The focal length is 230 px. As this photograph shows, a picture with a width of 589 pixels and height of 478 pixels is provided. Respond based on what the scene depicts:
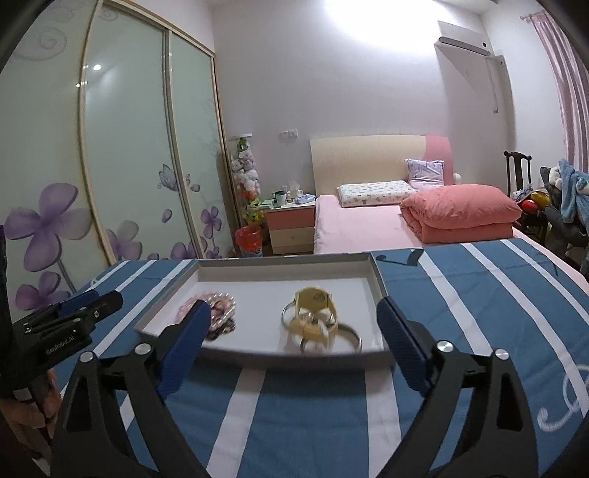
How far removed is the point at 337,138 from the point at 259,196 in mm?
975

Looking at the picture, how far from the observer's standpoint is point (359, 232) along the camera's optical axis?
4.283 ft

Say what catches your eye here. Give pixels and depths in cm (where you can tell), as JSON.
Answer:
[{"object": "yellow watch", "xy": [313, 312], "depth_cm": 29.2}, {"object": "shallow white tray", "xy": [372, 270], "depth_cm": 33.7}, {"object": "striped cloth", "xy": [478, 294], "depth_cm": 25.0}, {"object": "white pearl bracelet", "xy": [220, 305]}]

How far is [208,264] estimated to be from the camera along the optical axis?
1.362 ft

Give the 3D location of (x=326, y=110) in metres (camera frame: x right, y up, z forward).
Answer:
(0.314, 1.242, 1.939)

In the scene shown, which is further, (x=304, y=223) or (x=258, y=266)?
(x=304, y=223)

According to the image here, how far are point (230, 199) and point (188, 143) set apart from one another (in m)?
0.849

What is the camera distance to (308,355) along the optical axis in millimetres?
189

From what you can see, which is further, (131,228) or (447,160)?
(447,160)

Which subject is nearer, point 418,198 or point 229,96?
point 418,198

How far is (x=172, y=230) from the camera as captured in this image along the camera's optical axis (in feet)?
4.562

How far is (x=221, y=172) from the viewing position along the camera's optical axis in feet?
6.935

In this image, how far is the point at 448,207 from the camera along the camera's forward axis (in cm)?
95.8

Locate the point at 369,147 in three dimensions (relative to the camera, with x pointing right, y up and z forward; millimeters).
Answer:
(719, 871, 1960)

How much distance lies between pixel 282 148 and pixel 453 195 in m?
1.632

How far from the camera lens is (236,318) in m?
0.300

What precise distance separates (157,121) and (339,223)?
143.7 centimetres

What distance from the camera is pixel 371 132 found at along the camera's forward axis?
6.430 feet
